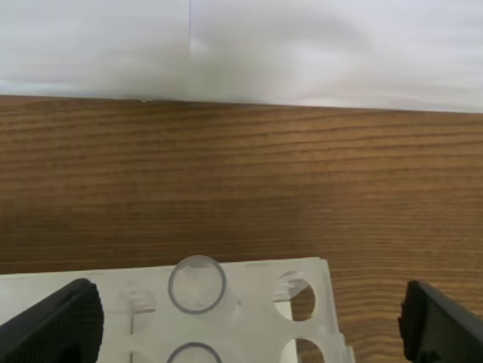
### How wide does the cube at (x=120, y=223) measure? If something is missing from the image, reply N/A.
N/A

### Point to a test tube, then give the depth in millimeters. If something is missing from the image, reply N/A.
(x=196, y=286), 151 mm

